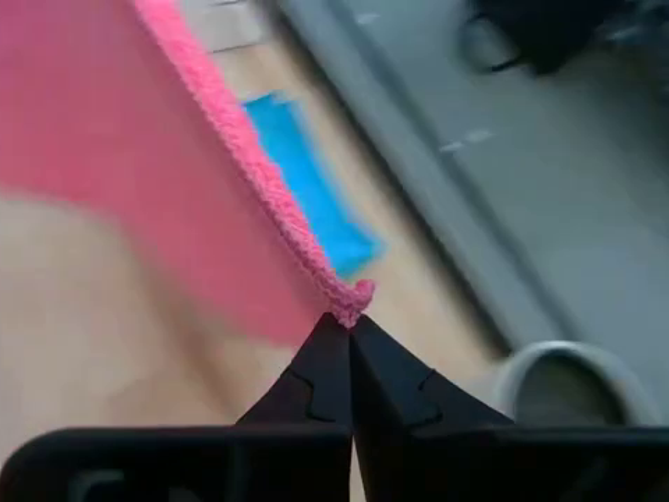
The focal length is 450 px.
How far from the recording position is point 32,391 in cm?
31.6

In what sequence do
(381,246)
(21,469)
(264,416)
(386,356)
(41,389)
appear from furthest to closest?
(381,246) → (41,389) → (386,356) → (264,416) → (21,469)

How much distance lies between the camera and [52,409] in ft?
1.035

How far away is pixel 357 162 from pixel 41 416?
391 mm

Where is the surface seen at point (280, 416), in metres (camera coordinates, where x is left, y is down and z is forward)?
(0.007, 0.022, 0.060)

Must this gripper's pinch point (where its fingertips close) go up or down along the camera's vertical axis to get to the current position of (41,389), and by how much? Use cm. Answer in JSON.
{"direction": "down", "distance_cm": 8.3}

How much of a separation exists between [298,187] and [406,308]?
168 mm

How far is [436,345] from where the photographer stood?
45.8 centimetres

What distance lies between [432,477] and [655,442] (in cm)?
2.5

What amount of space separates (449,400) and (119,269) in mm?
368

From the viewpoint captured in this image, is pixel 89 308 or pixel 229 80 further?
pixel 229 80

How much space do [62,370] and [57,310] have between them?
4.8 cm

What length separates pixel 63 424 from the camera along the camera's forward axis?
0.313 m

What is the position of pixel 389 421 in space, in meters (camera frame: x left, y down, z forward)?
(-0.008, 0.026, 0.069)

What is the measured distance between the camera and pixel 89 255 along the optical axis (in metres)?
0.370

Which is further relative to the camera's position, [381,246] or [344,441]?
[381,246]

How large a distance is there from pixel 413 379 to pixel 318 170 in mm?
439

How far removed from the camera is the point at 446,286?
495 millimetres

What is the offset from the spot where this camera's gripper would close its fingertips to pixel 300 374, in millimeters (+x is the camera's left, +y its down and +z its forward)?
(11, 1, -37)

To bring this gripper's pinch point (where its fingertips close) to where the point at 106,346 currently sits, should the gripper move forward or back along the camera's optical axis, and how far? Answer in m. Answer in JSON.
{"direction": "forward", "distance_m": 0.237}

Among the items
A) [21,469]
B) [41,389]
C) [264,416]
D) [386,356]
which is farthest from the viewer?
[41,389]

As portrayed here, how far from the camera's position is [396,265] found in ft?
1.587

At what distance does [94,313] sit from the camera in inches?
13.89

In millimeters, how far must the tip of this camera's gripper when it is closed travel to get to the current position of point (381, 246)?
381

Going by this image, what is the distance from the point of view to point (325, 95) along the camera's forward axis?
561mm

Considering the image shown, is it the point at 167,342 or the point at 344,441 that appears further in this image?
the point at 167,342

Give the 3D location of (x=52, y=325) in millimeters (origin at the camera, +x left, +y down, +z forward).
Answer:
(220, 58, 338)
